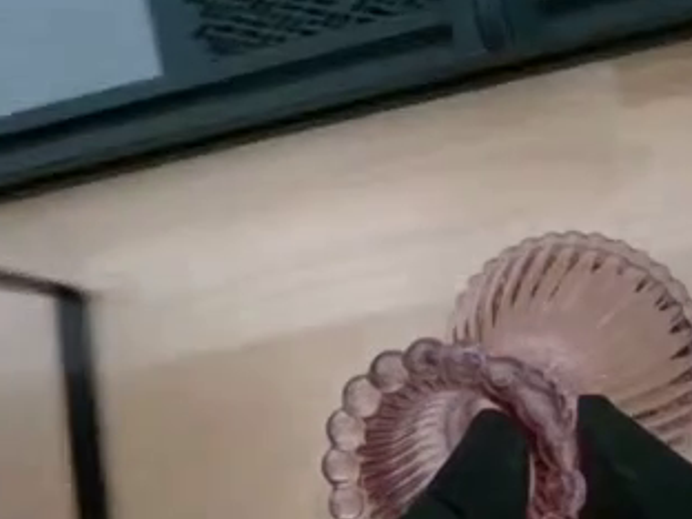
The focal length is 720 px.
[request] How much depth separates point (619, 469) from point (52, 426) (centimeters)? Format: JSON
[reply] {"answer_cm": 17.6}
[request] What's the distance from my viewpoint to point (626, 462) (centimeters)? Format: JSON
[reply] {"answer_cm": 7.5}
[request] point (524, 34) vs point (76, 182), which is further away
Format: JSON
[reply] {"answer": "point (76, 182)"}
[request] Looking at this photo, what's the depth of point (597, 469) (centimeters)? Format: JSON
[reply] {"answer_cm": 7.8}
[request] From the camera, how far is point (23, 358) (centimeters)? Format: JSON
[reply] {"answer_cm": 25.9}
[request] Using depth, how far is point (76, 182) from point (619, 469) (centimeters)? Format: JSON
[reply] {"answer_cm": 22.9}
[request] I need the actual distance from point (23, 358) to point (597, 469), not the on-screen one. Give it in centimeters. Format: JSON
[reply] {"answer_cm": 22.5}
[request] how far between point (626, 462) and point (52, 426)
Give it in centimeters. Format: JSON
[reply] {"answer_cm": 21.7}
